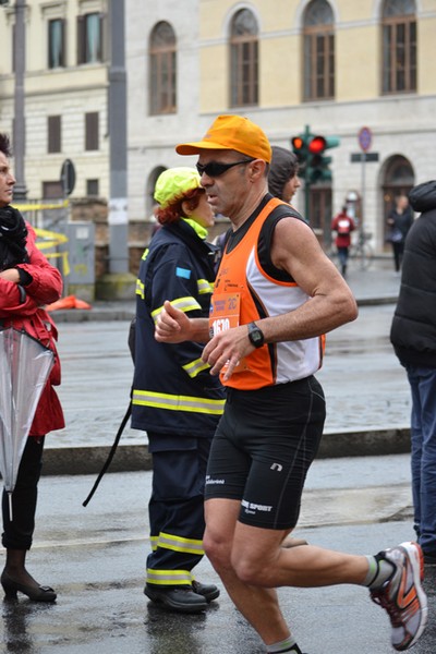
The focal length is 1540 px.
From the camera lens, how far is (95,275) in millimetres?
26297

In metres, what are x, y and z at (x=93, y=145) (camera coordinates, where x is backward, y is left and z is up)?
(-60.31, 4.88, 7.10)

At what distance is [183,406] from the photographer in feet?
20.1

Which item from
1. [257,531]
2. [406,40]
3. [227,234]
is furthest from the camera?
[406,40]

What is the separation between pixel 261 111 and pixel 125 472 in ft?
149

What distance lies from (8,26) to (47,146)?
239 inches

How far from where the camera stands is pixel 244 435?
16.2 ft

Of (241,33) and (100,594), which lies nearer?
(100,594)

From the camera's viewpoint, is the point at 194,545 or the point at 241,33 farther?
the point at 241,33

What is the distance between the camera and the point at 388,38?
164 ft

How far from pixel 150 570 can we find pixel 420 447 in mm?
1620

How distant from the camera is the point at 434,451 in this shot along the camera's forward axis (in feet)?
22.9

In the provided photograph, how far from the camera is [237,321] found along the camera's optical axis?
4977 mm

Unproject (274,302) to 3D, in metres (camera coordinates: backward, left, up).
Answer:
(-4.96, -0.18, 0.08)

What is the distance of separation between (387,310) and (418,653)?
2116cm

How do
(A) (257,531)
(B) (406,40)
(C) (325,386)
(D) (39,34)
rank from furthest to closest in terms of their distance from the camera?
(D) (39,34) → (B) (406,40) → (C) (325,386) → (A) (257,531)

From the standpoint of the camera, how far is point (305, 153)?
24734 mm

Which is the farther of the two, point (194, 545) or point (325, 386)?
point (325, 386)

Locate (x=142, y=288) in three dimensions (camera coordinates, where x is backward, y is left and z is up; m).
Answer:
(-6.24, 0.31, 0.16)

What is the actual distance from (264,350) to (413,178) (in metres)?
44.9

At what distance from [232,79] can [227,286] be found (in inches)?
2027

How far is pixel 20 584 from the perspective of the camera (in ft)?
20.4

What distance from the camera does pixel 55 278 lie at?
6324 millimetres
